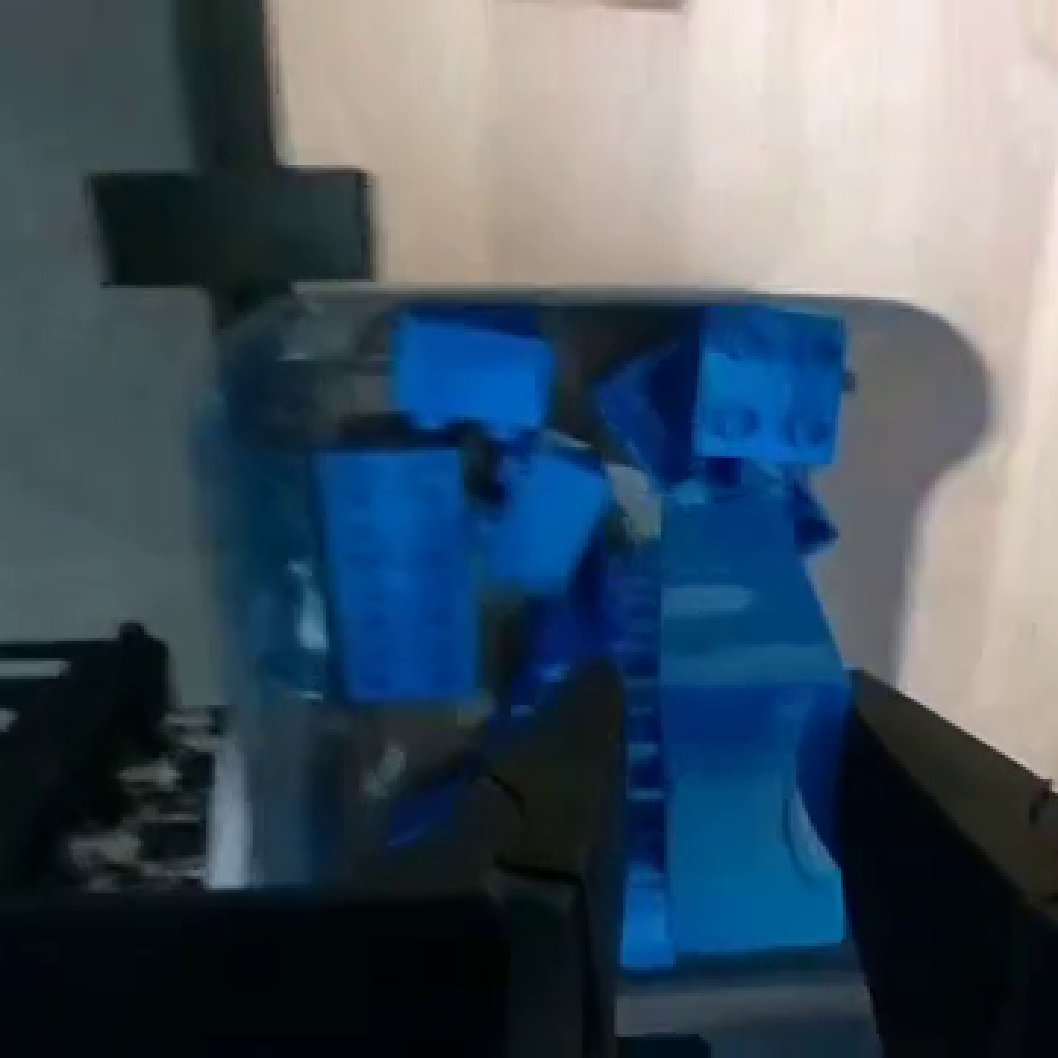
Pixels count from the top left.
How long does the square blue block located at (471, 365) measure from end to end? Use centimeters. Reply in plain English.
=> close to 3.1 cm
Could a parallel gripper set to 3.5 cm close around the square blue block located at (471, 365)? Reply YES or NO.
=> YES.
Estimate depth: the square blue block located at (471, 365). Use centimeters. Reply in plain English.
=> 19.5 cm.
